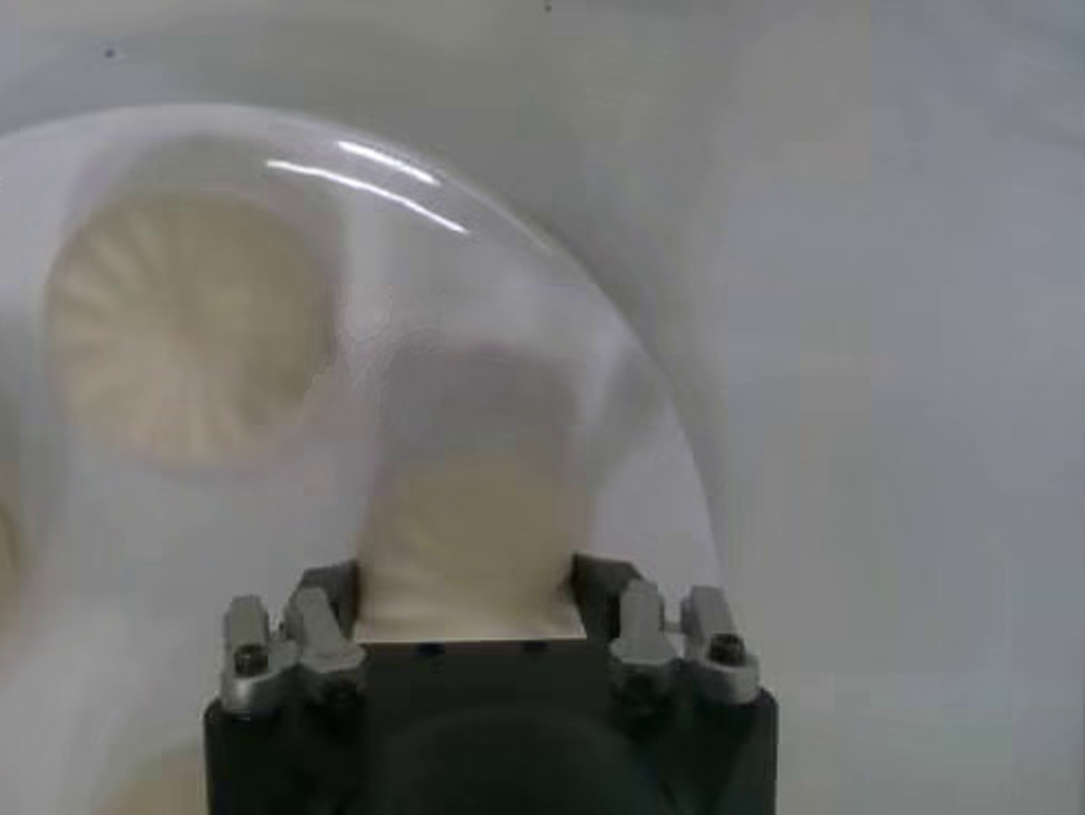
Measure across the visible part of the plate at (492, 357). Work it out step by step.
Actual span: about 16.3 cm
Opposite edges: (32, 129), (219, 632)
Span in the image = sqrt((219 - 32)^2 + (632 - 129)^2) = 537 px
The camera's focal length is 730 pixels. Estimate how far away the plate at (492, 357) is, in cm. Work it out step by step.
Depth = focal length * actual span / span in the image = 730 * 16.3 / 537 = 22.2 cm
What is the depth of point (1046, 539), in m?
0.286
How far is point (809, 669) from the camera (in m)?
0.270
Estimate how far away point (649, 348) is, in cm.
26.4
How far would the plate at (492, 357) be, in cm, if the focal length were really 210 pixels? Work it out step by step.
Depth = focal length * actual span / span in the image = 210 * 16.3 / 537 = 6.4 cm
